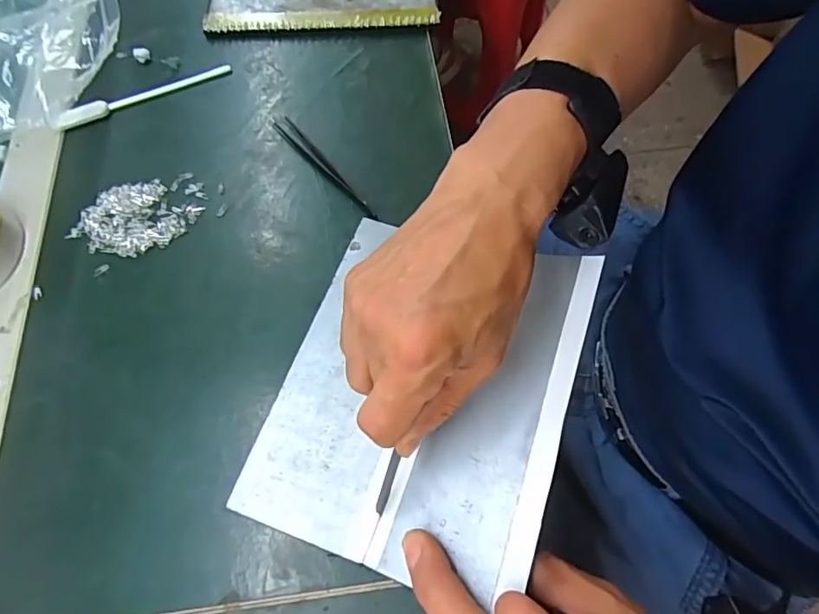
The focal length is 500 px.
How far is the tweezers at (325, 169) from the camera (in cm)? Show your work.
Edges: (279, 121), (371, 218)
Actual size across the view ≈ 9.9 cm
Size in the image = sqrt((371 - 279)^2 + (218 - 121)^2) = 134 px
Depth = focal length * actual size / size in the image = 500 * 9.9 / 134 = 36.9 cm
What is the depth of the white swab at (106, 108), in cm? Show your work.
Edges: (55, 124), (229, 65)
Actual size across the view ≈ 14.8 cm
Size in the image = sqrt((229 - 55)^2 + (124 - 65)^2) = 184 px
Depth = focal length * actual size / size in the image = 500 * 14.8 / 184 = 40.2 cm
